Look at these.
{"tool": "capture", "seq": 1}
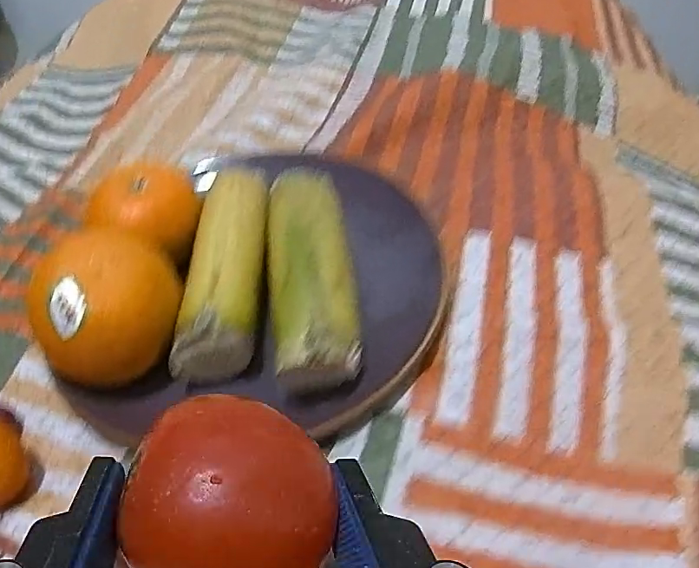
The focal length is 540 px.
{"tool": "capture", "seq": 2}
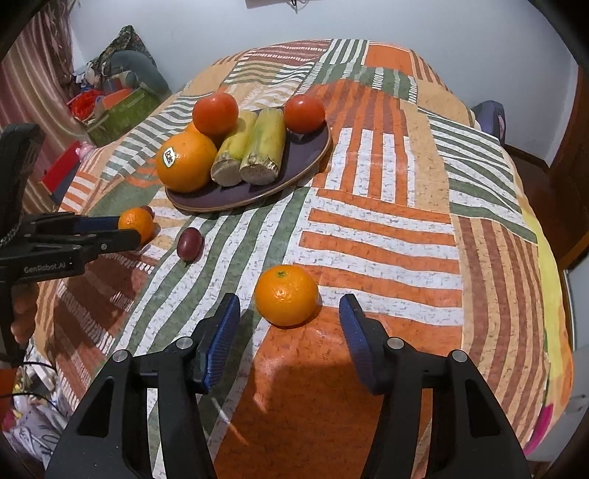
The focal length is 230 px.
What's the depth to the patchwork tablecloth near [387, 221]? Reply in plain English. 15.9 centimeters, roughly.
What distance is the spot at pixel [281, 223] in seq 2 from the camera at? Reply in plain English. 16.6 centimeters.
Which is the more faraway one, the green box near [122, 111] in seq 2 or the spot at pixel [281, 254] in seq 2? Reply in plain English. The green box near [122, 111] in seq 2 lies farther out.
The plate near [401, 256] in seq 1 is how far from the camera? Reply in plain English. Somewhere near 24.5 centimeters.
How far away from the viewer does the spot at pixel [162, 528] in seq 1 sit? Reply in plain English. I'd say 8.3 centimeters.
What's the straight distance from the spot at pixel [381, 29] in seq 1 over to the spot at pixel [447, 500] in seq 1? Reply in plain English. I'd say 40.6 centimeters.
